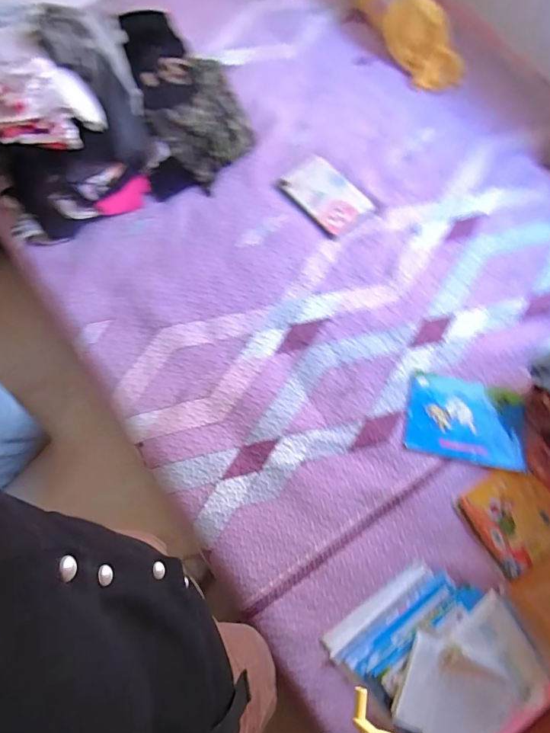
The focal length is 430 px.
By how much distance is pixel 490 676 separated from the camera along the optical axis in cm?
85.0

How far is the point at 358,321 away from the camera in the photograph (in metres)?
1.18

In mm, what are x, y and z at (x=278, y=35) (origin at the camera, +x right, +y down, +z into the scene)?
(0, -1081, 1613)

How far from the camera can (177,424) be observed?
3.399ft

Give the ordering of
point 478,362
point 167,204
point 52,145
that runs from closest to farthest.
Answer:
point 52,145, point 478,362, point 167,204

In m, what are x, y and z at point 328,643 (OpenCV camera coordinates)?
(0.117, 0.607, 0.860)

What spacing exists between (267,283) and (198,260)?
203 millimetres

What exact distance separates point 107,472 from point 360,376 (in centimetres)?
82.7

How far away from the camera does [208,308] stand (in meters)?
1.17

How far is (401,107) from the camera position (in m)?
1.45

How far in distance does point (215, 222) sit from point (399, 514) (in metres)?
0.93

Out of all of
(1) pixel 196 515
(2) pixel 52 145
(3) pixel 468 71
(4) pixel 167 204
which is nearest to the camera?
(1) pixel 196 515

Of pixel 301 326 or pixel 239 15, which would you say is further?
pixel 239 15

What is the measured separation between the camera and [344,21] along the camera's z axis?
1.60m

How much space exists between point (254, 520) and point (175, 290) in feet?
2.12

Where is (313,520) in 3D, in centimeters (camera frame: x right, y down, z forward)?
(8.8, 36.5, 96.1)

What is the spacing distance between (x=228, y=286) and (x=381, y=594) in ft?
2.81

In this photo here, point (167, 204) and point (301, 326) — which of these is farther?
point (167, 204)

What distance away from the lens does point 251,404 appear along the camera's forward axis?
1060 millimetres

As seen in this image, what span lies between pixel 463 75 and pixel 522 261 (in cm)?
63.2

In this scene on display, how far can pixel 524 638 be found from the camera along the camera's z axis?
2.946ft

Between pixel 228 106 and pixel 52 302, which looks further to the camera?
pixel 228 106

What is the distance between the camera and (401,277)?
1248 mm
